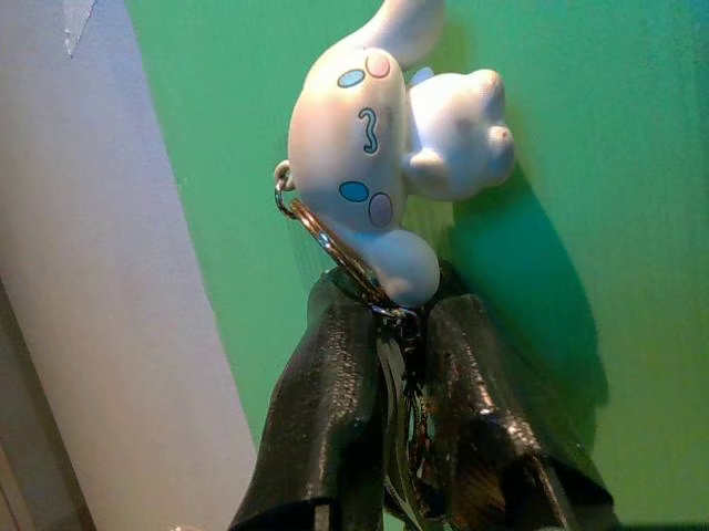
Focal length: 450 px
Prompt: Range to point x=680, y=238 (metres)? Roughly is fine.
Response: Depth: 0.08 metres.

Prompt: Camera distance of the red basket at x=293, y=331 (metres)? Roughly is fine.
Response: I can't find the red basket in this picture.

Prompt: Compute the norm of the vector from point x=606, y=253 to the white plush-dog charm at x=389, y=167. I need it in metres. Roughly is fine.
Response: 0.05 metres or so.

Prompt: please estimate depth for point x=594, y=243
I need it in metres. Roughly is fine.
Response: 0.09 metres, roughly.

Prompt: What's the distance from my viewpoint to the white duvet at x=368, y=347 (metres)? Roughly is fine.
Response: There isn't a white duvet in this view.

